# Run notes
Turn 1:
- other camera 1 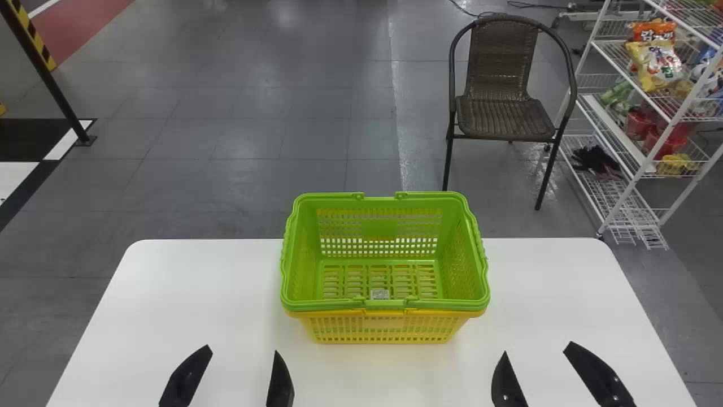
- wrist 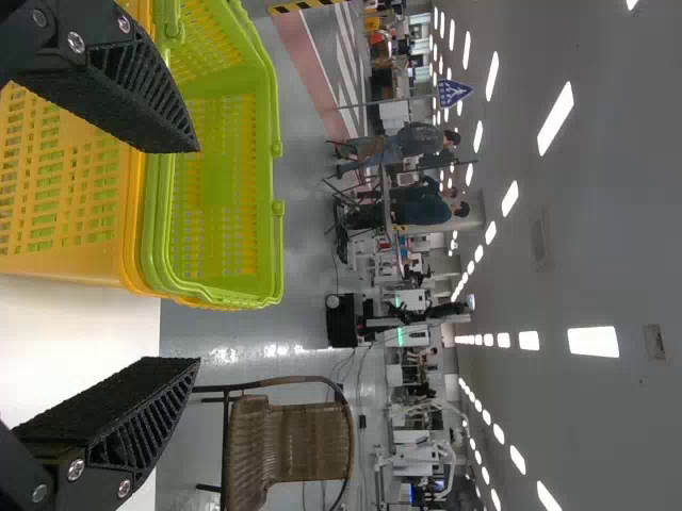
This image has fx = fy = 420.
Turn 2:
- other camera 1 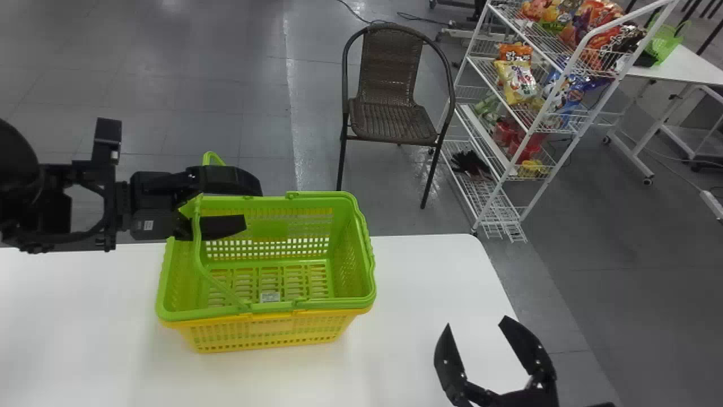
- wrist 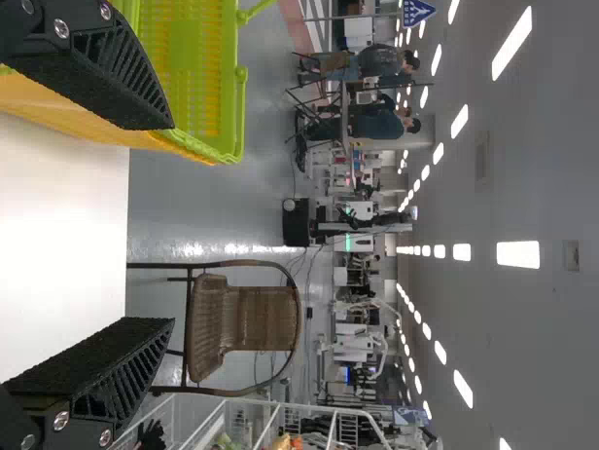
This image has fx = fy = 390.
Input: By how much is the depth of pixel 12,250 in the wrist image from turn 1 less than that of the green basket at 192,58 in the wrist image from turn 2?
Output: 0.18m
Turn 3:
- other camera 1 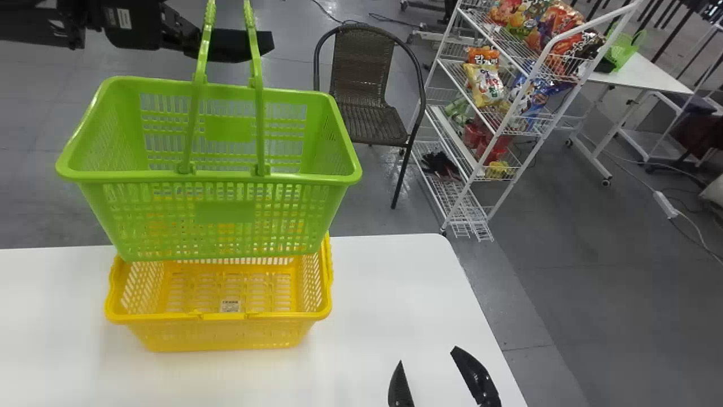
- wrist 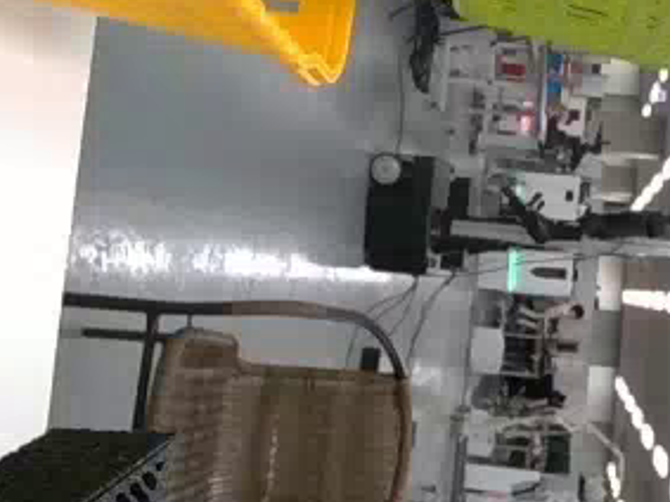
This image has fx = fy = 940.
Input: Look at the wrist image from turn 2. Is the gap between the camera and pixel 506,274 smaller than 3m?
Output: no
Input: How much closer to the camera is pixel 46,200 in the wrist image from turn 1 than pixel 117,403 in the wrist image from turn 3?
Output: 1.98m
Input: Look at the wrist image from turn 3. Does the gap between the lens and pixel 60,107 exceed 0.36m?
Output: yes
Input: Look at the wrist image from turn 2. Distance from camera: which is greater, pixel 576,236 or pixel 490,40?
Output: pixel 490,40
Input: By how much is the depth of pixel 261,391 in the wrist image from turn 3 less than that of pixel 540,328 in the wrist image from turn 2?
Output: 1.74m
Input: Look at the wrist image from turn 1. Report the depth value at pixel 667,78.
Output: 2.72m
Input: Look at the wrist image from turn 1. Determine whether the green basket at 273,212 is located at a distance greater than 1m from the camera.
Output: no
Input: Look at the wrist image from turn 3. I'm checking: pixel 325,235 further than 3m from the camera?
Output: yes
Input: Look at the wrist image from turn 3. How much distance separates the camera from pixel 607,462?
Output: 8.40m
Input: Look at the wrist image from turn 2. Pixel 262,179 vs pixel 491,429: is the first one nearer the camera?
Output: yes
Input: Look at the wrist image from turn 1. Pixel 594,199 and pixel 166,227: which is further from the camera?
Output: pixel 594,199
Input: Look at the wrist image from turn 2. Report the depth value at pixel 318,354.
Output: 7.11m
